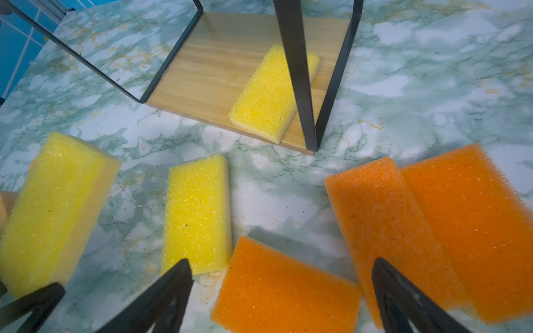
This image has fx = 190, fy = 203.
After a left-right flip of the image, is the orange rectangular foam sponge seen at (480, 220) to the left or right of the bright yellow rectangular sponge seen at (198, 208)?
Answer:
left
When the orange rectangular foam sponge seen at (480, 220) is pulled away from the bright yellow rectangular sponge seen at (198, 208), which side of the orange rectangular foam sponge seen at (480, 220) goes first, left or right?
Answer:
right
